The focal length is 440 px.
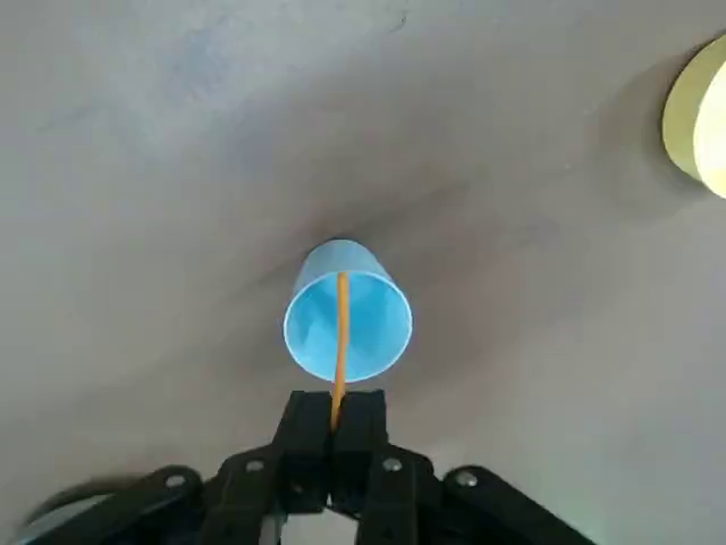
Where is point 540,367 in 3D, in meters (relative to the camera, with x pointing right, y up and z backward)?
(0.158, -0.082, -0.398)

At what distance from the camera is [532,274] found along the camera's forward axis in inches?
13.96

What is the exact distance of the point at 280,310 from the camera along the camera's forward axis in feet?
1.114

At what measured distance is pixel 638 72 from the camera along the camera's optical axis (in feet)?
0.976

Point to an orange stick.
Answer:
(342,341)

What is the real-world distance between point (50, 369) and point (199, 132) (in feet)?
0.725

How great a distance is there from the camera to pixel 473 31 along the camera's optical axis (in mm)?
274

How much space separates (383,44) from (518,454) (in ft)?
1.298

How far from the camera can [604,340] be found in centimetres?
39.4

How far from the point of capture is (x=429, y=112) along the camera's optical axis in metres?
0.291

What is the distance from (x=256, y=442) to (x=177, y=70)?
0.991 feet

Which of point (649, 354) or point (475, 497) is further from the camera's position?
point (649, 354)

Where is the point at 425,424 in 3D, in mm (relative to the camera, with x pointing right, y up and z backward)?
(56, -137, -409)

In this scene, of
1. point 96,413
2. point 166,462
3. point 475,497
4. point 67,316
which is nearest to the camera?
point 475,497

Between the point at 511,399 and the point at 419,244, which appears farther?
the point at 511,399

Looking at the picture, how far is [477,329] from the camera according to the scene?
37.1 cm

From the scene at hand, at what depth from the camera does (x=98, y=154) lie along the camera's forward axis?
27.6 centimetres

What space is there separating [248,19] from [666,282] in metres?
0.382
